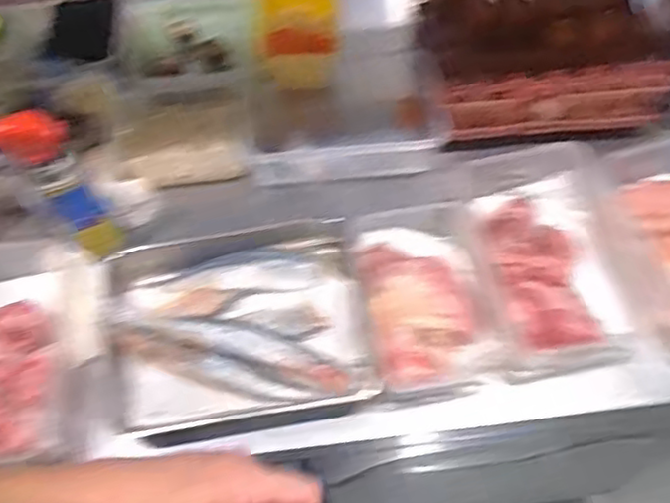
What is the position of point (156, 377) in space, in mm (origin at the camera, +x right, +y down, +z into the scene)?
(-204, 144, 772)

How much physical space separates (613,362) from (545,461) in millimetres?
626

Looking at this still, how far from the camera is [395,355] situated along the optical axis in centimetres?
72.7

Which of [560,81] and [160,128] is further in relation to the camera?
[160,128]

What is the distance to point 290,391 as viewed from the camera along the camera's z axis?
2.462ft

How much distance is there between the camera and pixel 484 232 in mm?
809

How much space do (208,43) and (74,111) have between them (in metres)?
0.243

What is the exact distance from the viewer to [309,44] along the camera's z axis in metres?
0.977

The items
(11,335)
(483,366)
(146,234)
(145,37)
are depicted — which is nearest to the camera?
(483,366)

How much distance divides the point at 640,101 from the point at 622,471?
2.450ft

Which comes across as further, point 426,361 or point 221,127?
point 221,127

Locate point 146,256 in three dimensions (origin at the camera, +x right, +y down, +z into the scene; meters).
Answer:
(-0.240, 0.007, 0.861)

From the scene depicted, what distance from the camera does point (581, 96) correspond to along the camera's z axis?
0.844 meters

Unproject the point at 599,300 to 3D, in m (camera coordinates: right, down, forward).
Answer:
(0.303, 0.056, 0.774)

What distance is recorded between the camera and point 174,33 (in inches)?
40.94

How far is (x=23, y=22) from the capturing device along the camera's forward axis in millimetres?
1036

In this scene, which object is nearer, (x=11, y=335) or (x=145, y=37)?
(x=11, y=335)

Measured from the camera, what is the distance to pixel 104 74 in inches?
35.56

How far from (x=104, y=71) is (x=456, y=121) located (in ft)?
1.560

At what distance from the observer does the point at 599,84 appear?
838 millimetres

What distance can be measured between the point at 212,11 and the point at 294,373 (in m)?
0.637

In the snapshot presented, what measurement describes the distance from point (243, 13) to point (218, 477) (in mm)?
825

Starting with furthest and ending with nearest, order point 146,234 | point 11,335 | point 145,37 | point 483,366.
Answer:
1. point 145,37
2. point 146,234
3. point 11,335
4. point 483,366
